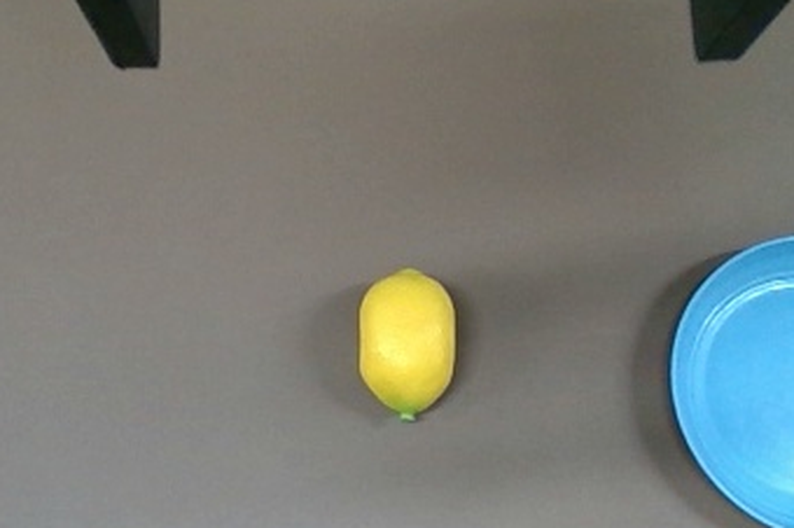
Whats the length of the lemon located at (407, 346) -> 9.3 cm
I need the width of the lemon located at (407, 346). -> 5.9 cm
